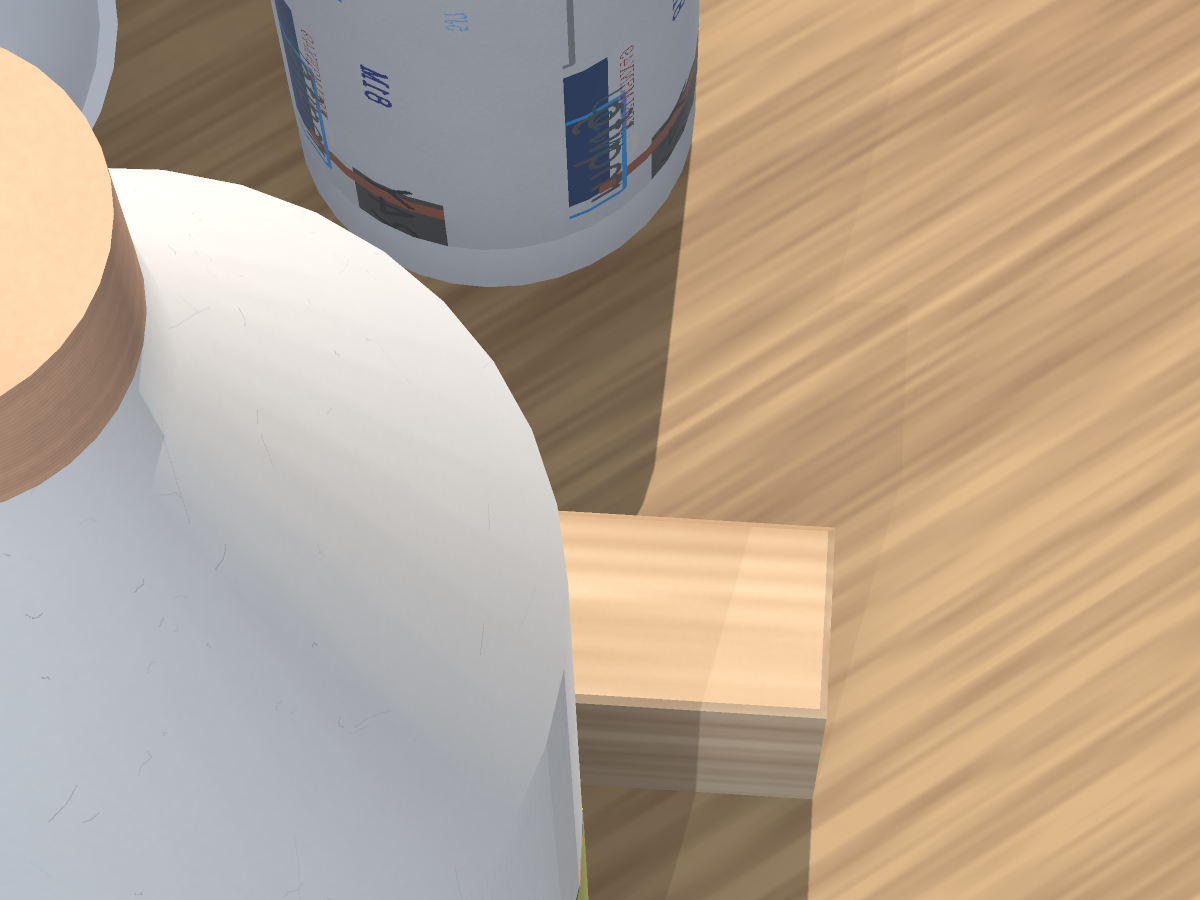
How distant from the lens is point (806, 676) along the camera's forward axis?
1.598 feet

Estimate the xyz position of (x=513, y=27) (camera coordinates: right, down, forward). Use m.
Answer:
(-0.013, -0.061, 0.479)

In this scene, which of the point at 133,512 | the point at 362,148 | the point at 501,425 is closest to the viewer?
the point at 133,512

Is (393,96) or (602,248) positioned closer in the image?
(393,96)

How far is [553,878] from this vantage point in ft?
1.077

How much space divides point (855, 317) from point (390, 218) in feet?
0.265

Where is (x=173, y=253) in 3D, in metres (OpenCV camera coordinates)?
(-0.033, -0.015, 0.256)

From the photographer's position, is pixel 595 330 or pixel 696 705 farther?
pixel 595 330

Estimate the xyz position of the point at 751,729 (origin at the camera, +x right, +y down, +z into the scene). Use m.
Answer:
(0.023, 0.042, 0.493)

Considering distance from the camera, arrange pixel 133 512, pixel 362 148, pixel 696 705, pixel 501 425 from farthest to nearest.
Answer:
pixel 362 148
pixel 696 705
pixel 501 425
pixel 133 512

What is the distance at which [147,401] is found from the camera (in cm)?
23.8

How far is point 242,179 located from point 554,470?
0.077m

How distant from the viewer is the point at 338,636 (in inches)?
10.37

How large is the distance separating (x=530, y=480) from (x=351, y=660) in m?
0.035

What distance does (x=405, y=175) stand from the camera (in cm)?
52.7

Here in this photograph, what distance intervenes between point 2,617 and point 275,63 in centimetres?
34.5

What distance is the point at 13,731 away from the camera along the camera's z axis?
250mm

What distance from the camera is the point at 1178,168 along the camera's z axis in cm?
56.8

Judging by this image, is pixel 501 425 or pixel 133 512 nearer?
pixel 133 512

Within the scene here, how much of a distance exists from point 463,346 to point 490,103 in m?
0.205

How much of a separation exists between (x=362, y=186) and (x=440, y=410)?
26.2 centimetres

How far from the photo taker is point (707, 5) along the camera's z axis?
22.89 inches

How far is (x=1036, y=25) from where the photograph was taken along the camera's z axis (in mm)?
579
